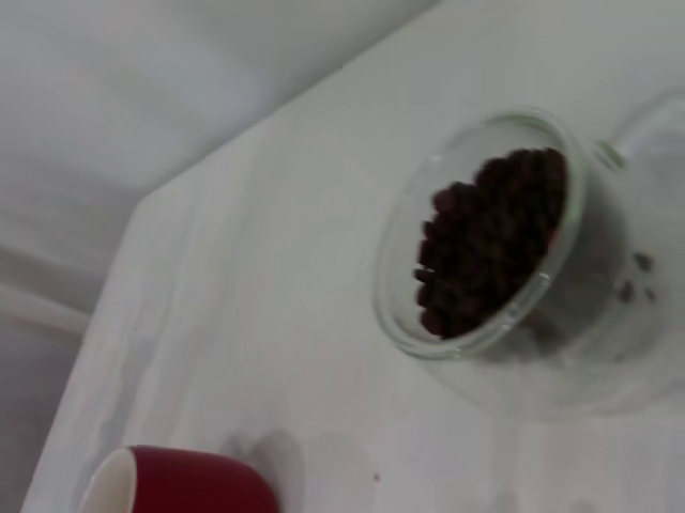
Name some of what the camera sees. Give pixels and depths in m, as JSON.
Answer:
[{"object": "red cup", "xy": [177, 483], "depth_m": 0.322}]

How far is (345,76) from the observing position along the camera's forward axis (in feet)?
1.65

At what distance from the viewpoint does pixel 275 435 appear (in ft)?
1.24

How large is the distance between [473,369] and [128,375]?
1.481 ft

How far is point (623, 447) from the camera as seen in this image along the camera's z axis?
0.21 m

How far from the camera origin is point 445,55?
397mm

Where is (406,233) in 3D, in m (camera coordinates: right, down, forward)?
(0.021, -0.009, 0.238)

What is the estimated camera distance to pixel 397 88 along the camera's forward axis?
42.7 cm

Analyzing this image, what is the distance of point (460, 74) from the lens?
37.4 cm

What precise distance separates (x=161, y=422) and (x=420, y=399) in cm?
30.0

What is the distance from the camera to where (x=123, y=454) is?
0.34 m

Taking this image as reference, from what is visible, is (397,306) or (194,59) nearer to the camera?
(397,306)

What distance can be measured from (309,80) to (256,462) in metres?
0.34

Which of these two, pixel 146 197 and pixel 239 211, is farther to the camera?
pixel 146 197

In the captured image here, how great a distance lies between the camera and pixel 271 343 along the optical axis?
1.391 ft

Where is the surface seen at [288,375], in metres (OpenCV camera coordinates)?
(-0.037, 0.071, 0.391)

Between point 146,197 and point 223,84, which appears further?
point 146,197
